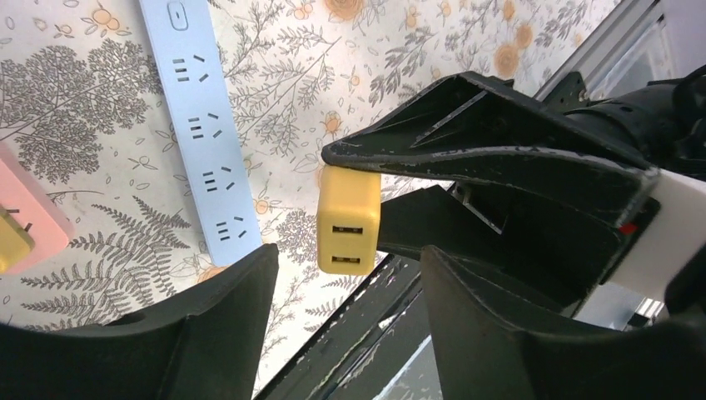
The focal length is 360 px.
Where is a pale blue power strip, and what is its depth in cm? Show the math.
Position in the image: (177, 20)
Edge pixels: (176, 134), (233, 121)
Size in pixels = sqrt((233 - 176)^2 + (134 - 121)^2) = 58 px
Actual size ≈ 4.2 cm
Distance from the camera = focal length * actual size / size in pixels = 360 * 4.2 / 58 = 26.1 cm
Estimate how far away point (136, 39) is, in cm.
26.6
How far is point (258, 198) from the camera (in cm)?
32.9
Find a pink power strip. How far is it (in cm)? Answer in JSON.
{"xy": [35, 212], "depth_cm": 23.7}
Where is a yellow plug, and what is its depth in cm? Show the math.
Position in the image: (349, 196)
Edge pixels: (342, 273), (353, 170)
Size in pixels = sqrt((353 - 342)^2 + (273 - 170)^2) = 104 px
Actual size ≈ 4.6 cm
Distance from the camera = focal length * actual size / size in pixels = 360 * 4.6 / 104 = 15.9 cm
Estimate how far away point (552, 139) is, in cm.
14.2
